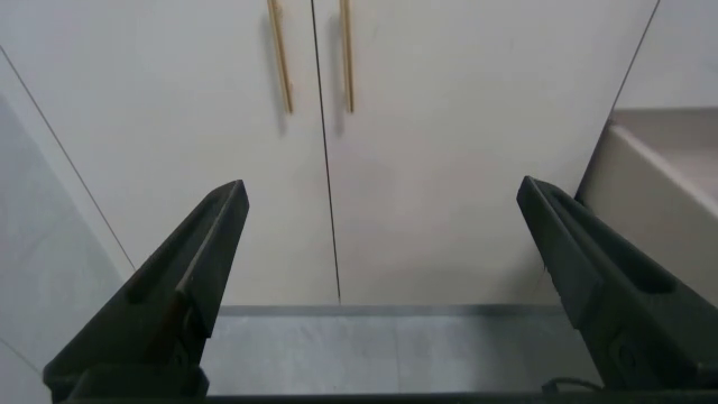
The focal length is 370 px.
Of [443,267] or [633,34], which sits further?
[443,267]

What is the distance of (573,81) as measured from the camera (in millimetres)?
484

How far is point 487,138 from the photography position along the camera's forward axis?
1.759 ft

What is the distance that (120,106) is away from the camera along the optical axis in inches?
19.57

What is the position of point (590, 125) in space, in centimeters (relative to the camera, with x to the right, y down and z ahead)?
(33.6, -11.9, 52.4)

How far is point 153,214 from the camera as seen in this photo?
61.9 cm

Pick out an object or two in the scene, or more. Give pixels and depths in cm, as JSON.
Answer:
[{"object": "cupboard doors", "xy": [450, 146], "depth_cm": 54.5}]

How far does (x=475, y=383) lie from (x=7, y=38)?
0.936 metres

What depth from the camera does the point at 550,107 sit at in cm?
50.6

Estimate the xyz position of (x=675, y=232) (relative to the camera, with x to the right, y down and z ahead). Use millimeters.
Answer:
(381, 31, 432)

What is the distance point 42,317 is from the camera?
554 millimetres

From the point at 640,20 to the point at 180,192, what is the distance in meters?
0.682

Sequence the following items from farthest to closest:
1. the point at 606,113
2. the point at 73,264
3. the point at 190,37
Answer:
the point at 73,264, the point at 606,113, the point at 190,37

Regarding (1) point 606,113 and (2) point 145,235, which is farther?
(2) point 145,235

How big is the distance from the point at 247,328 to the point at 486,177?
62.3 cm

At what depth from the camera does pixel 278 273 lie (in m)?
0.716

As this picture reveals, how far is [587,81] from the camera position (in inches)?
19.08

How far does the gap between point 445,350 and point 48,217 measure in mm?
778
